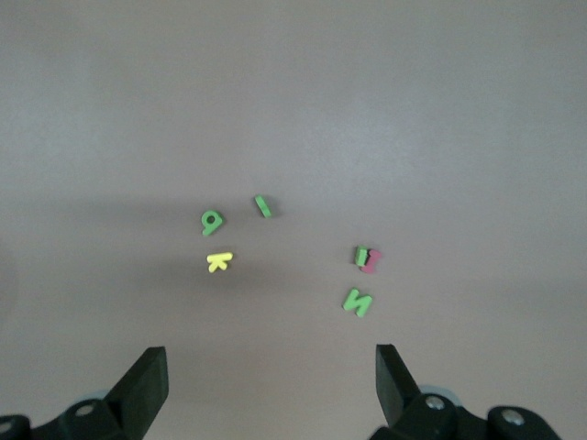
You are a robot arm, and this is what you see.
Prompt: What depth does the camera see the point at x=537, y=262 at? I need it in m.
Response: Approx. 0.473 meters

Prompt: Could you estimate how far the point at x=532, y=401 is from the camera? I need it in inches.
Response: Approx. 19.6 inches

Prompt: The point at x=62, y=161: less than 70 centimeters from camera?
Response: Yes

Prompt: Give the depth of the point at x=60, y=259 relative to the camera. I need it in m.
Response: Approx. 0.478 meters

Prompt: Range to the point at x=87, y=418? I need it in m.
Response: Approx. 0.099 meters

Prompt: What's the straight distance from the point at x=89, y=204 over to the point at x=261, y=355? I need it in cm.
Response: Approx. 30.9 centimeters

